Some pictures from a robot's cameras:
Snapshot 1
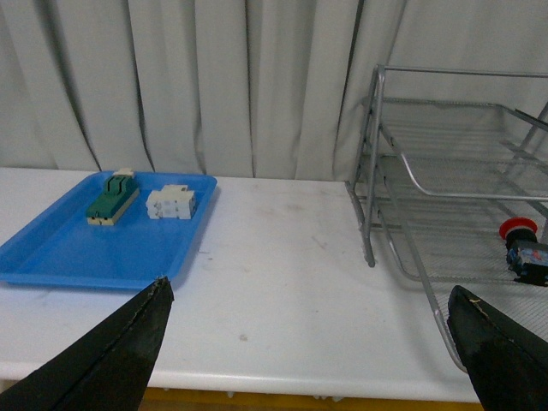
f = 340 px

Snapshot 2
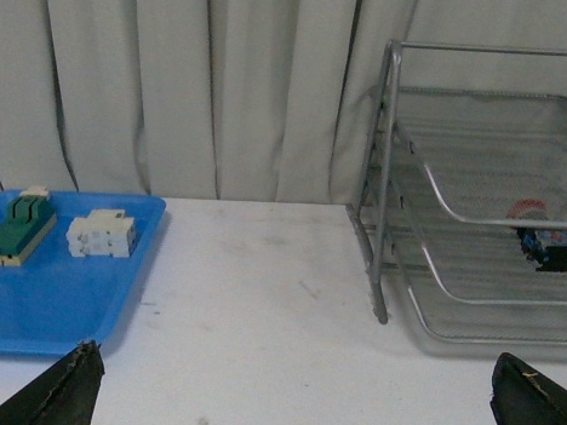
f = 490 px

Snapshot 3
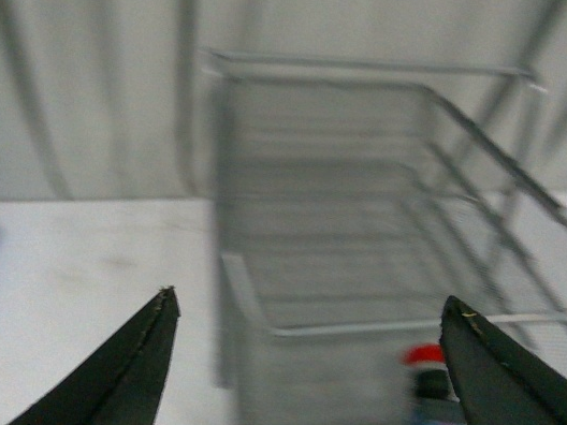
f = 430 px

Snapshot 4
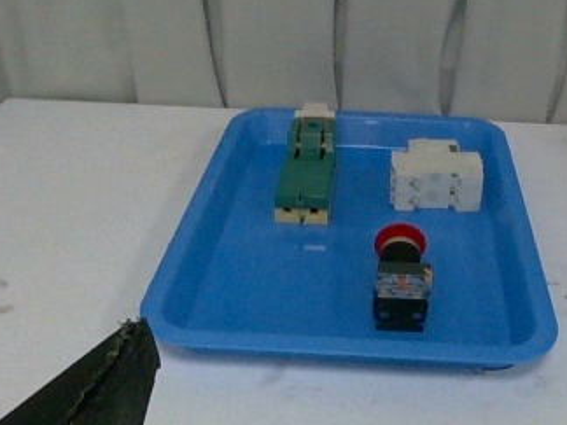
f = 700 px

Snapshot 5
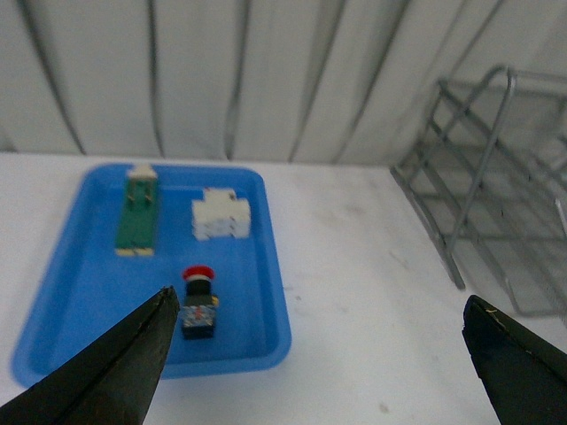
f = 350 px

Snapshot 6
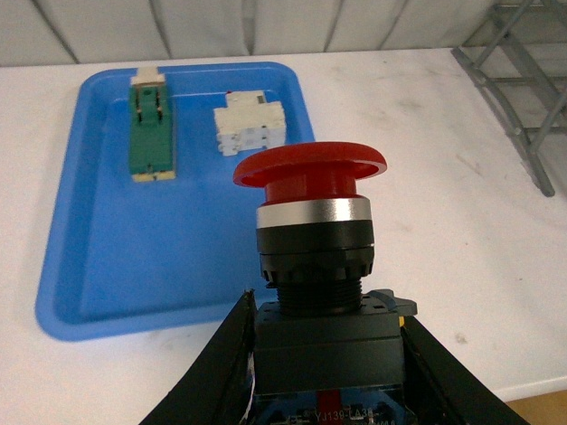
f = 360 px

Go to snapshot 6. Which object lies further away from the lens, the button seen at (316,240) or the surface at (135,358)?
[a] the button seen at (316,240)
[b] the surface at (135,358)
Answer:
b
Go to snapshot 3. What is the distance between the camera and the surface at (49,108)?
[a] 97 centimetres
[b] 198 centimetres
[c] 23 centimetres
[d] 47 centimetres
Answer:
d
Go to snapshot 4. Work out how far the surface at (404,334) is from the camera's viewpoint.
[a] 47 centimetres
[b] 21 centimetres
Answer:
a
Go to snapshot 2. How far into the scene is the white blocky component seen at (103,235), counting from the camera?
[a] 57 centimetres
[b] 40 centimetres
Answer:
a
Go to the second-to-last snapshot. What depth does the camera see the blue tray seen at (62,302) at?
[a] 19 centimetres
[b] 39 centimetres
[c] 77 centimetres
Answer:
b
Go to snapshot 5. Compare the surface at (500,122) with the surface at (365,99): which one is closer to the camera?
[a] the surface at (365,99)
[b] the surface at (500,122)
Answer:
b
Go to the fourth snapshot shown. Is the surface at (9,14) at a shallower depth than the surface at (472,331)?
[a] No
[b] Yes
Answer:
a
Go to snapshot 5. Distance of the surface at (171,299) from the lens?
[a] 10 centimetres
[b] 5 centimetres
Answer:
a
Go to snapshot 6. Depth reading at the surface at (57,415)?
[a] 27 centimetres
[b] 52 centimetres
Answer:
a
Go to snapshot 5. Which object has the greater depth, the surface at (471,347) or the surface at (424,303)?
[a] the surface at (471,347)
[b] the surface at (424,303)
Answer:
b
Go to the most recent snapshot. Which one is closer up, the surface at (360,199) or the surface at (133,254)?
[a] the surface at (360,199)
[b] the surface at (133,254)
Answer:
a
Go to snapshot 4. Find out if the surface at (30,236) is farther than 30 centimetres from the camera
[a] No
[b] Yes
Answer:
b
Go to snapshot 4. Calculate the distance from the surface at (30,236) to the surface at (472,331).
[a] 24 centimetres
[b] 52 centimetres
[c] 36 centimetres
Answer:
c
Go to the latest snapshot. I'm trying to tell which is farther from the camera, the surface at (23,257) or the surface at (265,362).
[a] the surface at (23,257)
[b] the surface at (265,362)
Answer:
a
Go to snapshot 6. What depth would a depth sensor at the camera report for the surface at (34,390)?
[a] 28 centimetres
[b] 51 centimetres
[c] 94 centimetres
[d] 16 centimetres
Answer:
a
